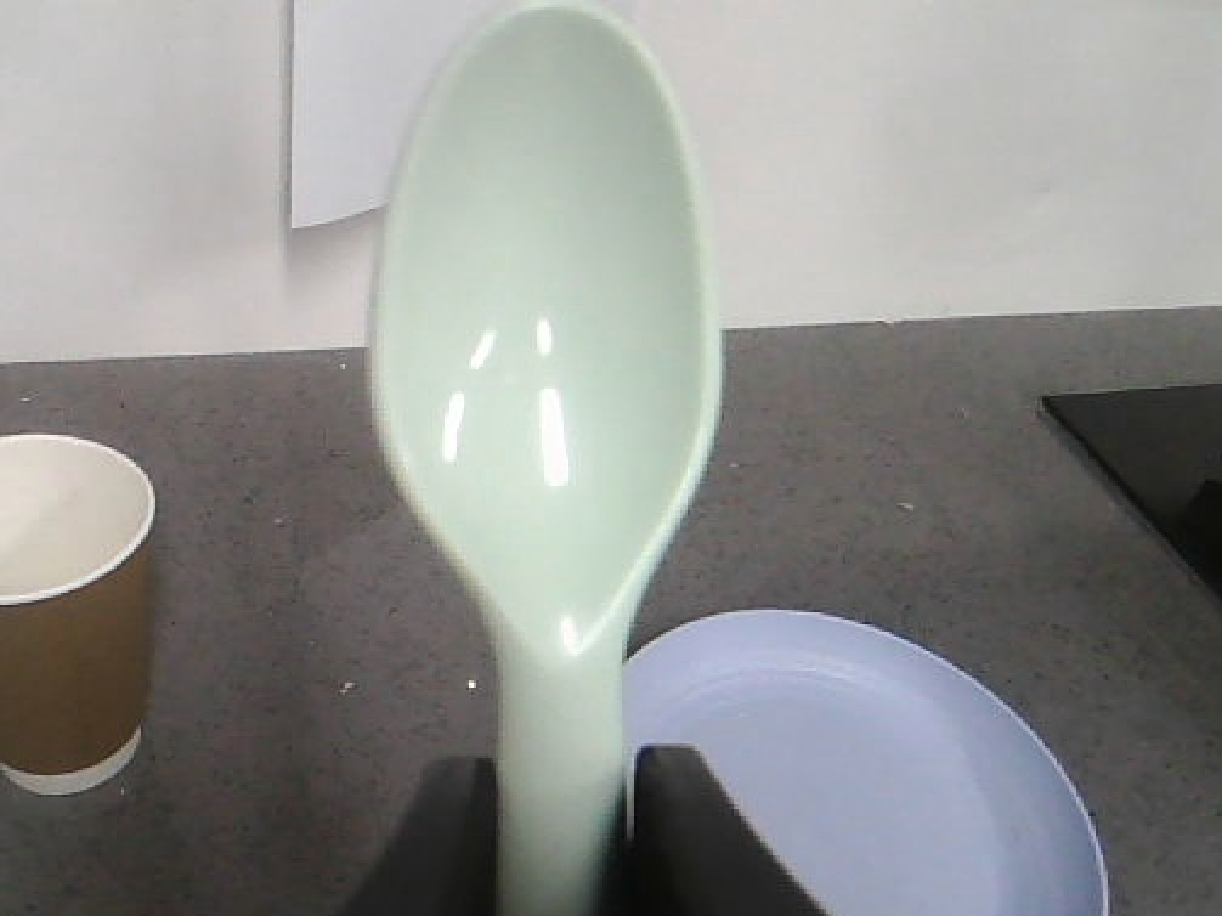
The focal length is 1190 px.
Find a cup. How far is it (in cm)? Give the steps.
Position in the image: (13, 533)
Edge pixels: (10, 777), (20, 435)
Size in pixels = sqrt((20 - 10)^2 + (777 - 435)^2) = 342 px
Physical size ≈ 13.8 cm
Distance from the camera = focal length * physical size / size in pixels = 1190 * 13.8 / 342 = 48.0 cm
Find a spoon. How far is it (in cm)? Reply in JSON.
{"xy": [542, 314], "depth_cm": 14.0}
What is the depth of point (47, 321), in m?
0.680
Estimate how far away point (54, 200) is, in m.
0.633
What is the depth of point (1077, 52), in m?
0.753
